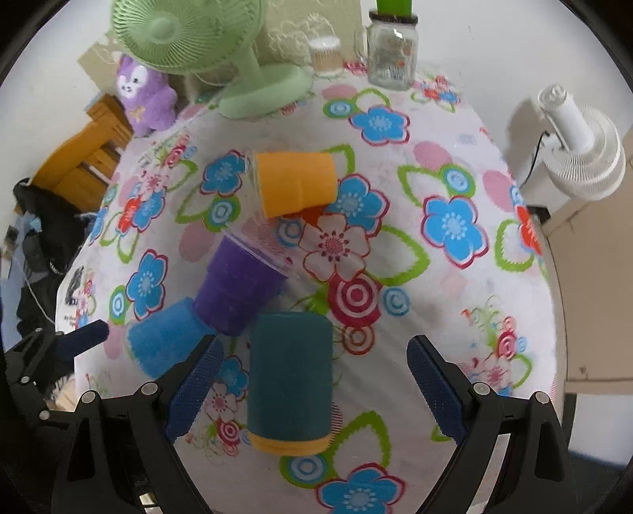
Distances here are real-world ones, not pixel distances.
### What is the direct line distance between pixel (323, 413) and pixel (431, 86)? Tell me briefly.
roughly 50 centimetres

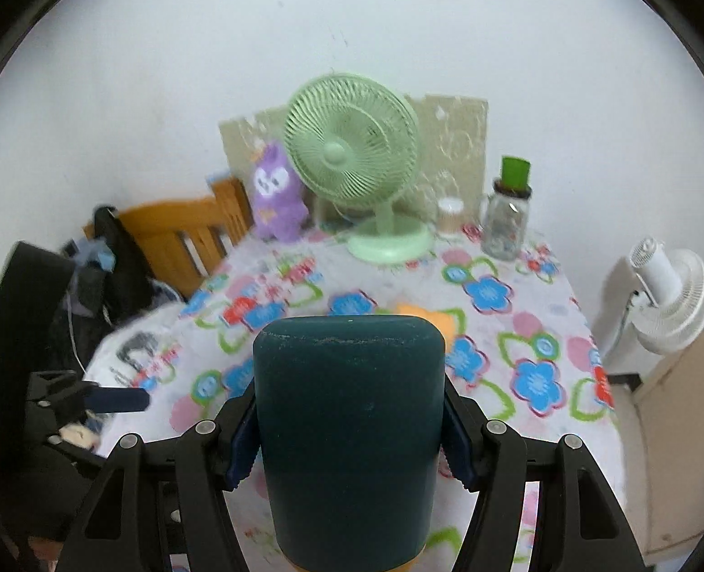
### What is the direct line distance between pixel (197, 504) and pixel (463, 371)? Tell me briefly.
roughly 33 centimetres

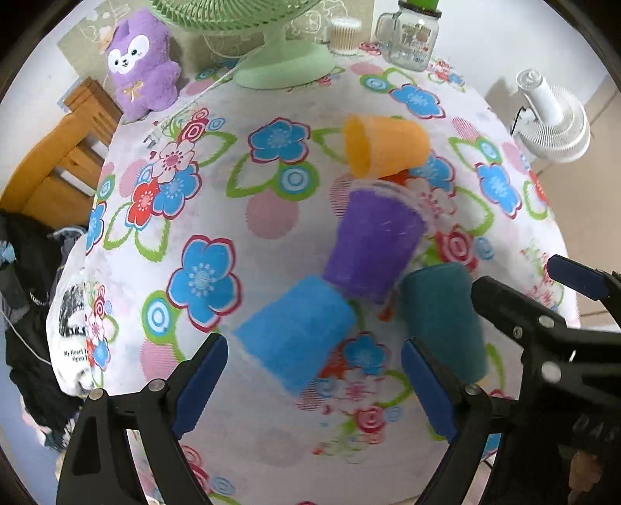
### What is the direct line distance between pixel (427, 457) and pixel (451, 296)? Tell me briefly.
roughly 17 centimetres

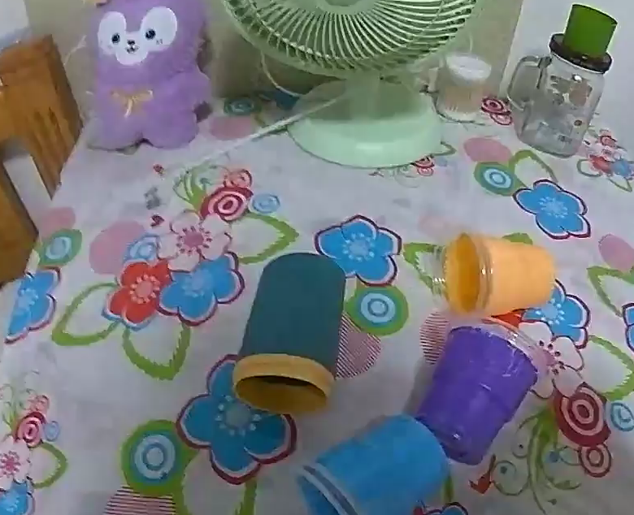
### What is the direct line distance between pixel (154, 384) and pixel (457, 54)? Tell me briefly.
roughly 53 centimetres

